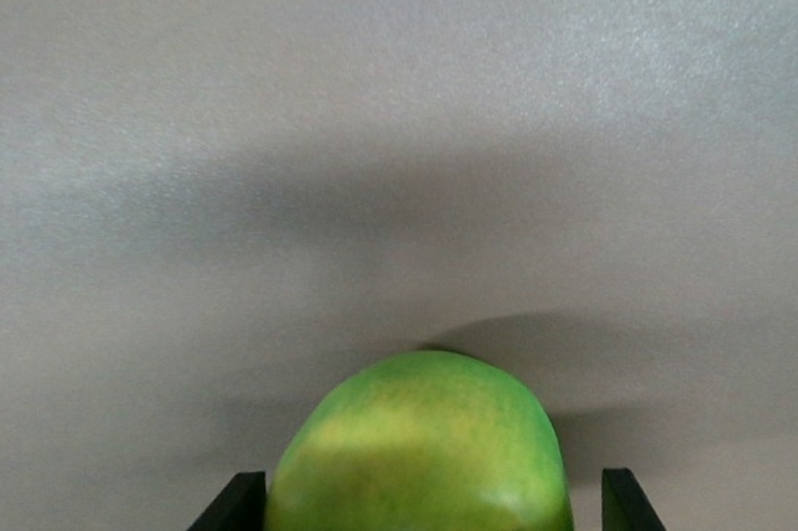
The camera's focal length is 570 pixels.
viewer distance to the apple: 11.8 cm
